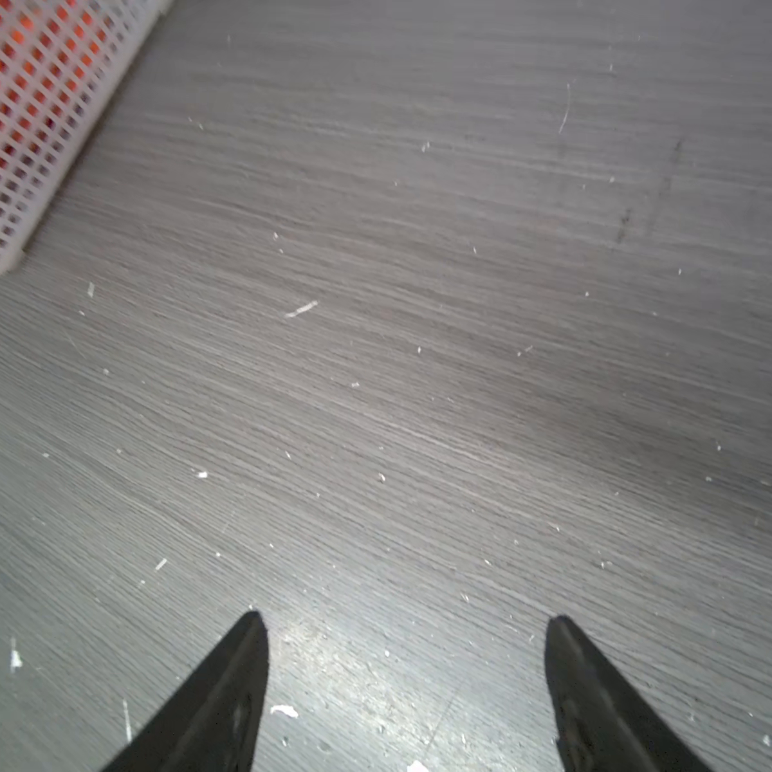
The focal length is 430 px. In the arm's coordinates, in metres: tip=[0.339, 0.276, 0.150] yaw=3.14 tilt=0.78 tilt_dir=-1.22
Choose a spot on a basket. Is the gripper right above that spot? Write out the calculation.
Basket: pixel (18, 71)
Spot straight below the gripper: (486, 564)
Gap right in the picture ~ -0.283 m
Gap up in the picture ~ 0.294 m
Picture right, in the arm's axes = (cos(yaw), sin(yaw)) = (cos(3.14), sin(3.14)) = (-1.000, 0.002)
Picture up, in the arm's axes = (-sin(yaw), cos(yaw)) = (-0.002, -1.000)
Move = gap right * picture right + gap up * picture up = -0.283 * (-1.000, 0.002) + 0.294 * (-0.002, -1.000) = (0.282, -0.295) m
Target = tip + move = (0.339, 0.276) + (0.282, -0.295) = (0.621, -0.019) m
Distance to move = sqrt(0.282**2 + (-0.295)**2) = 0.408 m
Lined up (within 0.02 m)? 0.408 >= 0.02, so no
